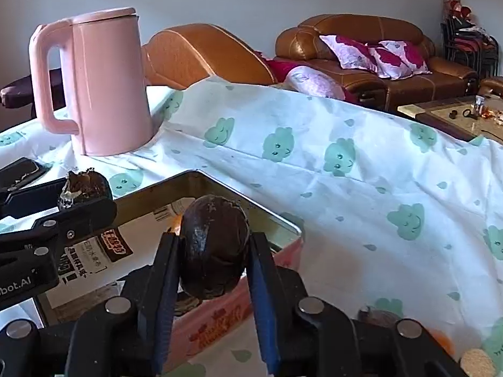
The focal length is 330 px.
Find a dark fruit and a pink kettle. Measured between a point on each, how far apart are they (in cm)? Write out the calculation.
Dark fruit: pixel (213, 232), depth ≈ 11.2 cm
Pink kettle: pixel (100, 45), depth ≈ 42.2 cm
Offset across the image ≈ 23.8 cm
Depth offset = 42.2 − 11.2 = 31.0 cm
Distance = √(offset across the image² + depth offset²) = √(23.8² + 31.0²) = 39.1 cm
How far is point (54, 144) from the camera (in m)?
0.521
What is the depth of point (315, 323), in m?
0.069
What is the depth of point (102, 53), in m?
0.428
